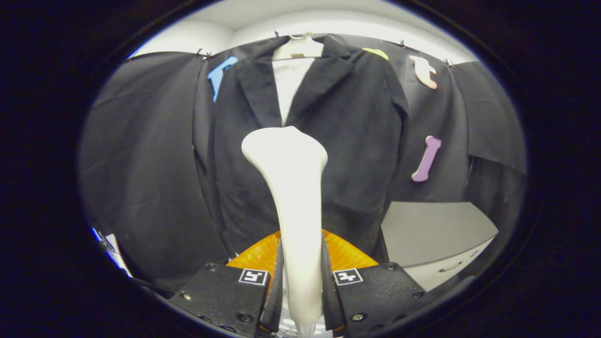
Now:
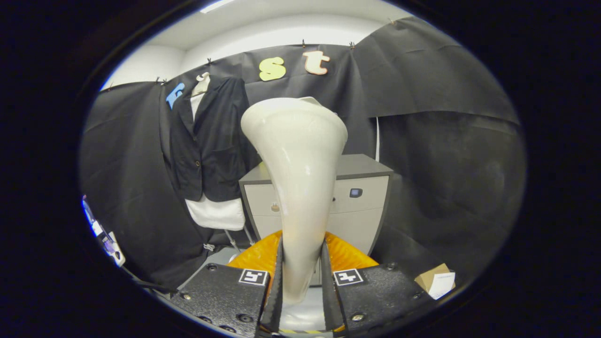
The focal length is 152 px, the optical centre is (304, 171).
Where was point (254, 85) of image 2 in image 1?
hidden
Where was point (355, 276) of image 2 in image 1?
on the gripper
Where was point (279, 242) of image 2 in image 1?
on the gripper
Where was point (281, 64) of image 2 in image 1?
hidden
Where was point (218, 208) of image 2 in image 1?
hidden
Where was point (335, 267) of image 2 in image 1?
on the gripper
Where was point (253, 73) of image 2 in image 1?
hidden
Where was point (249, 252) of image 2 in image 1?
on the gripper
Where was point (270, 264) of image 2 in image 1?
on the gripper
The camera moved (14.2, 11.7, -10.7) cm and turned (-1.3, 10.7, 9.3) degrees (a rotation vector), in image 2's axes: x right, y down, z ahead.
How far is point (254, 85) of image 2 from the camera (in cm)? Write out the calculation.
In image 1: hidden, so can't triangulate
Estimated depth ≈ 68.7 cm
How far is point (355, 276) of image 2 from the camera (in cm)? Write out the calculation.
In image 1: it moves with the camera, so can't triangulate
Estimated depth ≈ 5.6 cm
